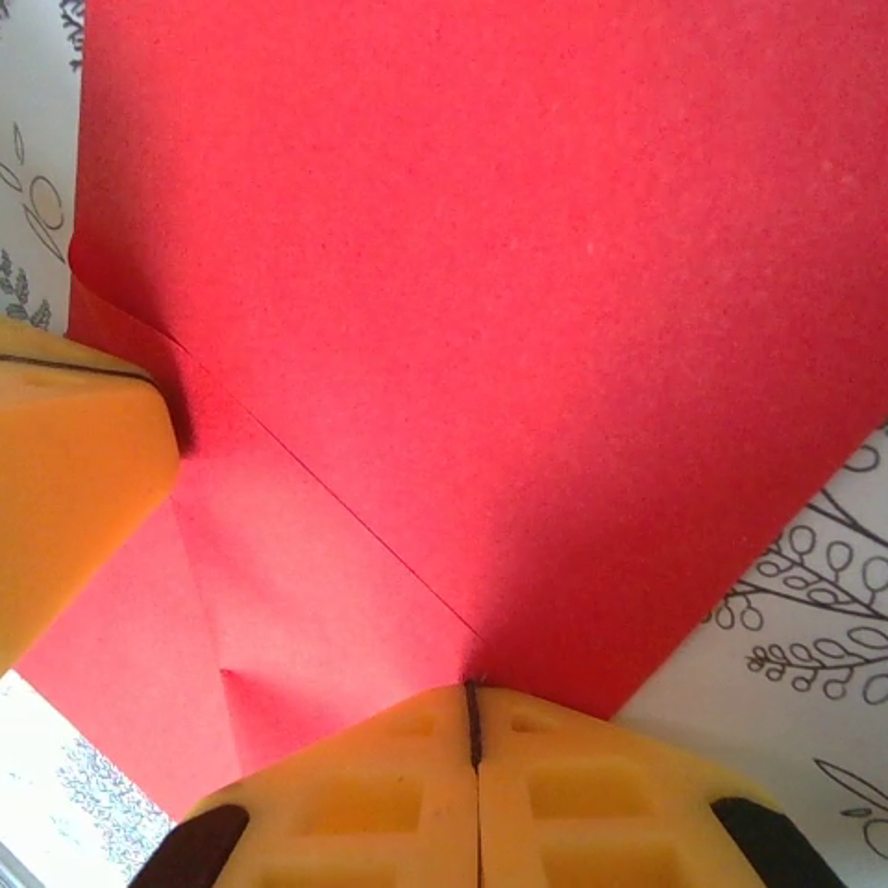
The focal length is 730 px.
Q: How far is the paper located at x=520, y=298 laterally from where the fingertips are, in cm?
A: Right: 0.4cm.
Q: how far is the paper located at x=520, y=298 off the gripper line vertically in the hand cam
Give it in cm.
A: Up: 5.5cm.
